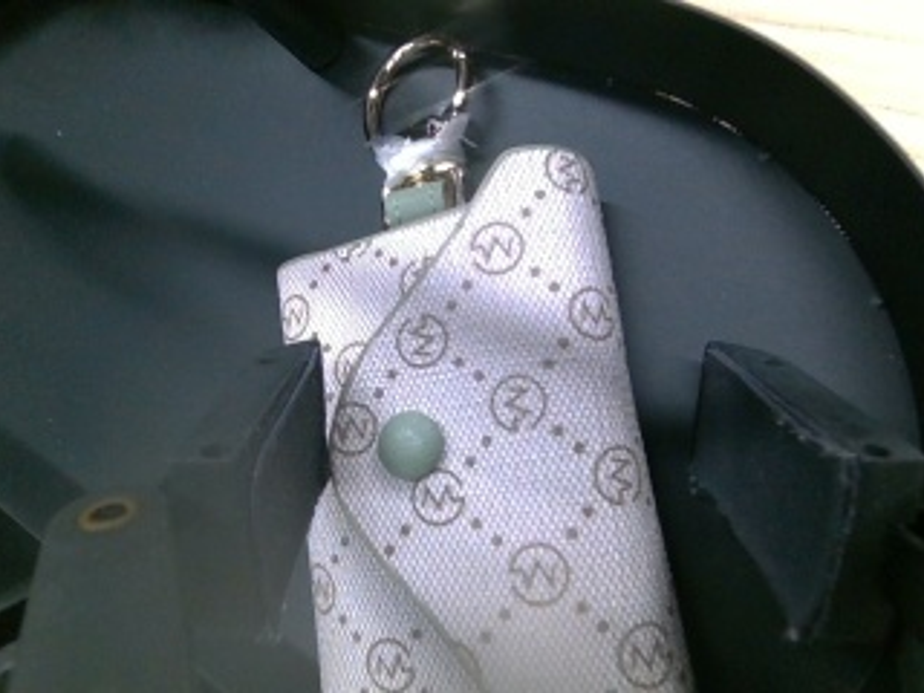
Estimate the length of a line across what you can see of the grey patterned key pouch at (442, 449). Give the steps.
Actual size: about 4.4 cm
Edges: (334, 471), (634, 412)
Size in pixels = sqrt((634 - 334)^2 + (471 - 412)^2) = 306 px
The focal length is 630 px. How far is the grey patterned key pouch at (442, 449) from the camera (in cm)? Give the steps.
Distance = focal length * actual size / size in pixels = 630 * 4.4 / 306 = 9.1 cm
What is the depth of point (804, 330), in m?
0.10
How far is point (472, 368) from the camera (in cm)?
9.7
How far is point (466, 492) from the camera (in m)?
0.09
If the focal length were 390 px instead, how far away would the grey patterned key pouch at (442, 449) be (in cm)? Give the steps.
Distance = focal length * actual size / size in pixels = 390 * 4.4 / 306 = 5.6 cm
